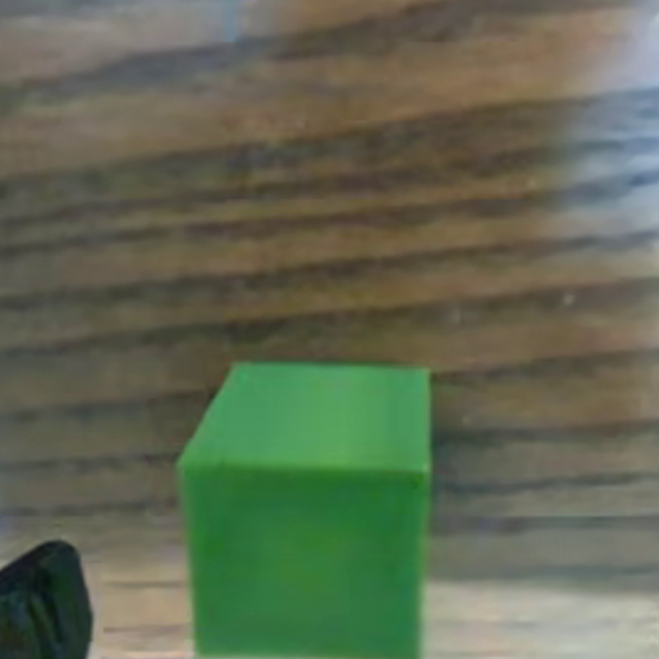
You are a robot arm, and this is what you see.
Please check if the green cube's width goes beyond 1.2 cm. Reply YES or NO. YES
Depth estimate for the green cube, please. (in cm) 8
